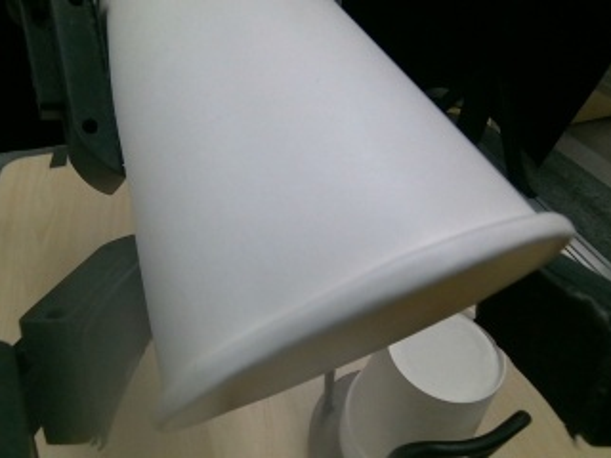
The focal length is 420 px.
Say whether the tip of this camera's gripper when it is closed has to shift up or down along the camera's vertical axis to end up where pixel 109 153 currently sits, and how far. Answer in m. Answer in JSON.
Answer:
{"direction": "up", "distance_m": 0.022}

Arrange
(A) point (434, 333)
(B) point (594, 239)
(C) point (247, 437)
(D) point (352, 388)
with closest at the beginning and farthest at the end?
(A) point (434, 333), (D) point (352, 388), (C) point (247, 437), (B) point (594, 239)

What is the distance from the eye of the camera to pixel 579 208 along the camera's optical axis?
147.2cm

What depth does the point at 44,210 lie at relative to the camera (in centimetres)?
46.0

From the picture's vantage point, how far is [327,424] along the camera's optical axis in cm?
29.8

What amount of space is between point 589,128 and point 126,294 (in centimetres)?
217.4

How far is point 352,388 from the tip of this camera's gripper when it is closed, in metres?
0.176

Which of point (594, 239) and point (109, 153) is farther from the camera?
point (594, 239)

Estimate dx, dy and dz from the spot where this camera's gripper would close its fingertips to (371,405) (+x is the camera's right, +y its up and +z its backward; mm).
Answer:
(33, -87, -109)

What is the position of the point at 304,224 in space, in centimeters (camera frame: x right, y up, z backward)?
(0.0, 0.1, -5.0)

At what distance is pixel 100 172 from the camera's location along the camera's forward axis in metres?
0.084

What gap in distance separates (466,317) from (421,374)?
0.044 m

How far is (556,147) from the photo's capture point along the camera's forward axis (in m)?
1.714

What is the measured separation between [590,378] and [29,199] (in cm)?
55.5

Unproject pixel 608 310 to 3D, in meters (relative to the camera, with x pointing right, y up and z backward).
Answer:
(0.046, -0.012, -0.066)

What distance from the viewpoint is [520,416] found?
189mm

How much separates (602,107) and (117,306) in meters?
2.243

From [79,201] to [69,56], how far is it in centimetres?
45.2

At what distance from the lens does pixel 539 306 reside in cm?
7.8

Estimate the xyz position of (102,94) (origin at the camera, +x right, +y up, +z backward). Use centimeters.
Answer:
(-4.1, 2.7, -8.1)

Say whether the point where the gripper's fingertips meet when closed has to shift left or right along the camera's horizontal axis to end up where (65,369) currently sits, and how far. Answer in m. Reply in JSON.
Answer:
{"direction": "left", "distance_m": 0.036}

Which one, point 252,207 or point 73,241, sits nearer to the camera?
point 252,207

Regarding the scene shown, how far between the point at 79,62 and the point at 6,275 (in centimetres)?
41.1

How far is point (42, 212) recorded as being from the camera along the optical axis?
1.504 ft

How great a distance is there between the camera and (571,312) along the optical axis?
0.234ft

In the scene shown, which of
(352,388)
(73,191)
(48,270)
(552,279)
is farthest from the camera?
(73,191)

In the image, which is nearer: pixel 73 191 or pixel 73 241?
pixel 73 241
